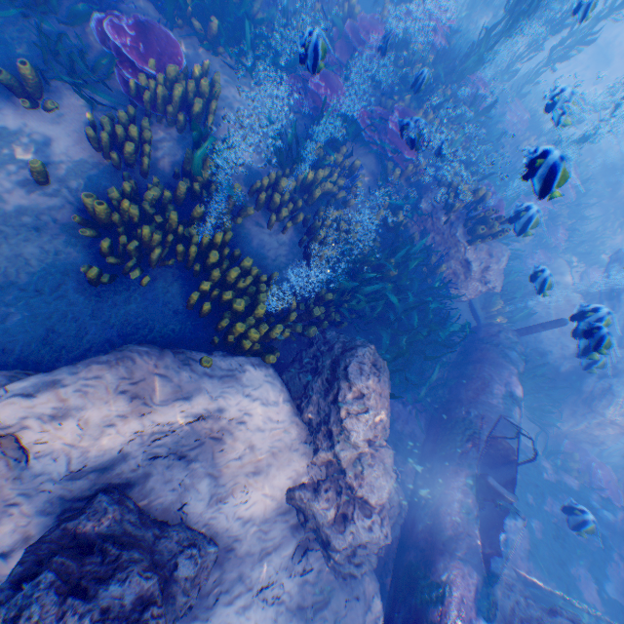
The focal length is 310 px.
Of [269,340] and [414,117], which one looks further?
[414,117]

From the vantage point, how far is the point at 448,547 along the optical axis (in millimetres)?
4035

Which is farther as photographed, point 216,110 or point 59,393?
point 216,110

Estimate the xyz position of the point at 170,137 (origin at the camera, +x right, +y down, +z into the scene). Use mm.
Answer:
(-2478, -3040, 5449)

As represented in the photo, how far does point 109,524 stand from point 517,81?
1993 centimetres

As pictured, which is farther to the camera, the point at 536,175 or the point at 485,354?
the point at 485,354

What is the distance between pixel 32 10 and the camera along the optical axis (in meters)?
4.83

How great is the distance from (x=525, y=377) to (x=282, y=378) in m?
6.98

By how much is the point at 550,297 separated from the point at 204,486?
36.9 ft

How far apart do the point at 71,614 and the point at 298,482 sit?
246cm

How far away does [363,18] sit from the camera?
7473 mm

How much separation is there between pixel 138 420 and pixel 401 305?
16.4 feet

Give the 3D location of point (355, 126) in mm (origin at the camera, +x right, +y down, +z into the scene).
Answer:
(974, -4170, 7004)

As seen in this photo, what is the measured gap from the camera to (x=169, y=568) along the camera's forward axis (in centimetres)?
300

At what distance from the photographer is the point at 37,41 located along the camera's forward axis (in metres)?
4.80

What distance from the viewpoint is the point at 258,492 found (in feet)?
12.9

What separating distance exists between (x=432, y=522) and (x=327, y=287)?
4062mm

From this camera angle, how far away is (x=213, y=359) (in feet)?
14.2

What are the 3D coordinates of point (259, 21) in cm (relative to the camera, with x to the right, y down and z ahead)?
(-112, -625, 673)

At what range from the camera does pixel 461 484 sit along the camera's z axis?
15.1 ft

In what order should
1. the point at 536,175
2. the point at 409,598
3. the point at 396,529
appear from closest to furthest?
the point at 536,175, the point at 409,598, the point at 396,529

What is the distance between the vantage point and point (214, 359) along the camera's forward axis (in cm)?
433

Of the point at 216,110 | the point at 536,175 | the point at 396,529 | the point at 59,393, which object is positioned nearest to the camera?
the point at 59,393
